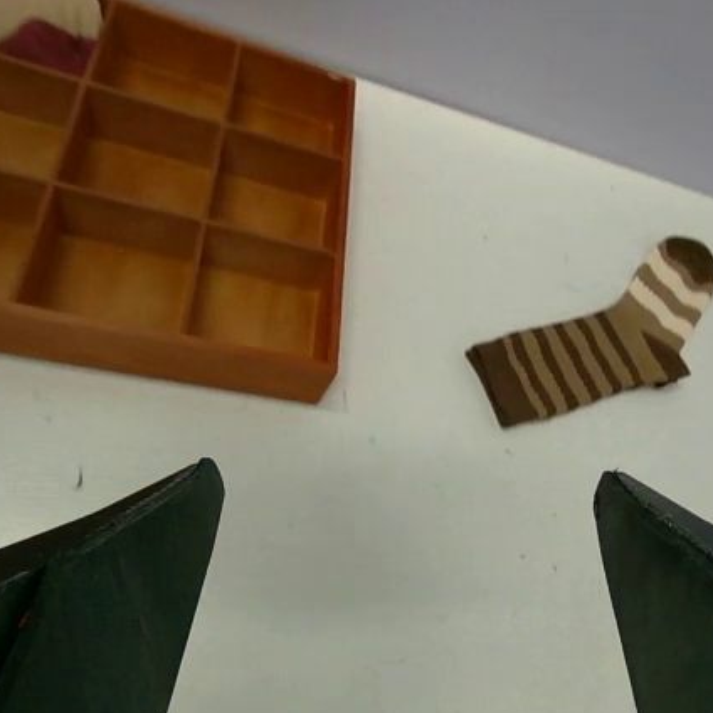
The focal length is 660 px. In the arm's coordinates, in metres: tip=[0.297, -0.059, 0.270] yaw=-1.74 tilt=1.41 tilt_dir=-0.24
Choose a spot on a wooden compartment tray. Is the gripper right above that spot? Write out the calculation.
Wooden compartment tray: at (135, 216)
Where the gripper would land: (229, 646)
Gap right in the image ≈ -0.101 m
Gap up in the image ≈ 0.235 m
Image right, in the arm's axes = (cos(yaw), sin(yaw)) = (cos(-1.74), sin(-1.74)) = (-0.168, -0.986)
Image up, in the arm's axes = (-sin(yaw), cos(yaw)) = (0.986, -0.168)
Move = gap right · image right + gap up · image up = -0.101 · (-0.168, -0.986) + 0.235 · (0.986, -0.168) = (0.249, 0.060) m
Goal = tip + move = (0.297, -0.059) + (0.249, 0.060) = (0.546, 0.001) m
Distance to move = √(0.249² + 0.060²) = 0.256 m
Lined up (within 0.02 m)? 0.256 ≥ 0.02, so no
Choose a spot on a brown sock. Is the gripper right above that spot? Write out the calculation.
Brown sock: at (538, 374)
Where the gripper would land: (229, 646)
Gap right in the image ≈ 0.200 m
Gap up in the image ≈ 0.216 m
Image right, in the arm's axes = (cos(yaw), sin(yaw)) = (cos(-1.74), sin(-1.74)) = (-0.168, -0.986)
Image up, in the arm's axes = (-sin(yaw), cos(yaw)) = (0.986, -0.168)
Move = gap right · image right + gap up · image up = 0.200 · (-0.168, -0.986) + 0.216 · (0.986, -0.168) = (0.179, -0.233) m
Goal = tip + move = (0.297, -0.059) + (0.179, -0.233) = (0.476, -0.292) m
Distance to move = √(0.179² + (-0.233)²) = 0.294 m
Lined up (within 0.02 m)? 0.294 ≥ 0.02, so no
